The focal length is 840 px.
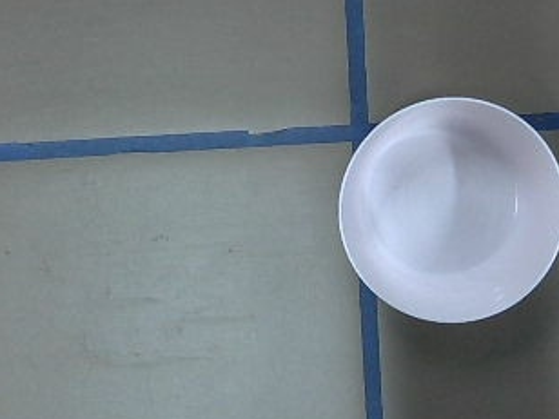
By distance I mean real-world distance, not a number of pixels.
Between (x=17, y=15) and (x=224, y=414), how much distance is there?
0.259 metres

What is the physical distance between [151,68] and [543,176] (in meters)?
0.226

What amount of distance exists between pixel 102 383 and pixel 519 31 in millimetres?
316

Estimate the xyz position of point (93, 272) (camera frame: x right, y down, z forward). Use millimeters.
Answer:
(-107, 37, 499)

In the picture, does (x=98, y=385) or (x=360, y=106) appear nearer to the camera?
(x=360, y=106)

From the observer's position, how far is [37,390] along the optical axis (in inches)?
20.15

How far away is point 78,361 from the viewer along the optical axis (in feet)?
1.664

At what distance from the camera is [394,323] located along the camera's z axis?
0.489m

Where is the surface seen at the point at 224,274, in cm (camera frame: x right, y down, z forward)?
(-3.2, 3.8, 49.3)

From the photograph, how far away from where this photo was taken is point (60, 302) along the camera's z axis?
503 mm

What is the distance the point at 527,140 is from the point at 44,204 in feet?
0.899

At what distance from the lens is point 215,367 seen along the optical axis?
1.646ft

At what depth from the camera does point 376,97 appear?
0.472m

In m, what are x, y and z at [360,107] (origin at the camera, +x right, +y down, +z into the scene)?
(0.046, -0.058, 0.473)

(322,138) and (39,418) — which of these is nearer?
(322,138)

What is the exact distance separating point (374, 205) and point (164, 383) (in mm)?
163

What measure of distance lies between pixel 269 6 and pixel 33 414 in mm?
277

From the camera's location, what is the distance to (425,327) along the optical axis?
48.8cm

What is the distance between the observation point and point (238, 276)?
1.616 ft

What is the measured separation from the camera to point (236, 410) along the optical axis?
50.4 centimetres
